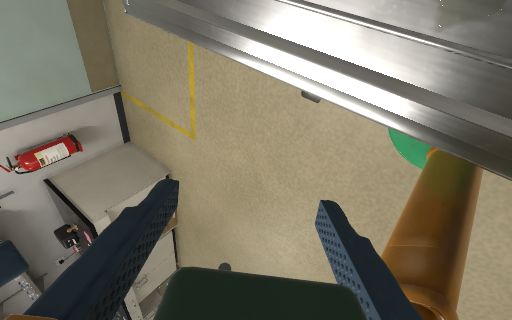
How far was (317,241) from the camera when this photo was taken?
1.82 meters

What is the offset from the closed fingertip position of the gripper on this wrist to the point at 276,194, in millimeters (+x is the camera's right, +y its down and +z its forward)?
(137, 198, 1686)

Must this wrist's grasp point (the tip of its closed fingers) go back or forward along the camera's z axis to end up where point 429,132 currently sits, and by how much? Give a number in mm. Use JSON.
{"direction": "forward", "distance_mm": 99}

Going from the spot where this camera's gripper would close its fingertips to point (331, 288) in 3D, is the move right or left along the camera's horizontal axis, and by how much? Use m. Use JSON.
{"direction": "right", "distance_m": 0.017}

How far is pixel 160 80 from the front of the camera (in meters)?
2.06

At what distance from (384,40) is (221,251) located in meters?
2.71

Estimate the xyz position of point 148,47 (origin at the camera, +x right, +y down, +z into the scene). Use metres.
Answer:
(-0.741, -0.775, 1.972)

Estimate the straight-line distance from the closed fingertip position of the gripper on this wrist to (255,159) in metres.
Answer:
1.66

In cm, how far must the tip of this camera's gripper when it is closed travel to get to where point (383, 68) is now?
19.8

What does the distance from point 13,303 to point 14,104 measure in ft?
6.53

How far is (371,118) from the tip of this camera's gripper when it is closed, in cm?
18.9

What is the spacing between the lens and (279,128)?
1.58 m

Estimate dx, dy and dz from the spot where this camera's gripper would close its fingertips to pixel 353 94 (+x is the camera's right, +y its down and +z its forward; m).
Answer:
(0.105, -0.093, 0.128)

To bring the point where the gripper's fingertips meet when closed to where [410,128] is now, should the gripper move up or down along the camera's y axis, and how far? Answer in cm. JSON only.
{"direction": "up", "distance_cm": 5.5}

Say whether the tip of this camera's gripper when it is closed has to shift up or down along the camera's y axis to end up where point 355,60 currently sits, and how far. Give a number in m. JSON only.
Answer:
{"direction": "up", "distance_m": 0.124}

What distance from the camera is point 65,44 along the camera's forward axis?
1981mm

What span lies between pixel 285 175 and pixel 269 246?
2.424ft

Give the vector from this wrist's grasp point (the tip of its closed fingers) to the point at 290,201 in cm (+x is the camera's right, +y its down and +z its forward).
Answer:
(22.1, 23.6, 163.3)

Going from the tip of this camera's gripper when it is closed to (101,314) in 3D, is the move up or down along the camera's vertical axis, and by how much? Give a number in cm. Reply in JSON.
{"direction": "down", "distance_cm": 1.8}

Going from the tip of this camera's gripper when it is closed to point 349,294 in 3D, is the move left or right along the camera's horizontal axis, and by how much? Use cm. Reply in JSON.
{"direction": "right", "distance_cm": 1.9}
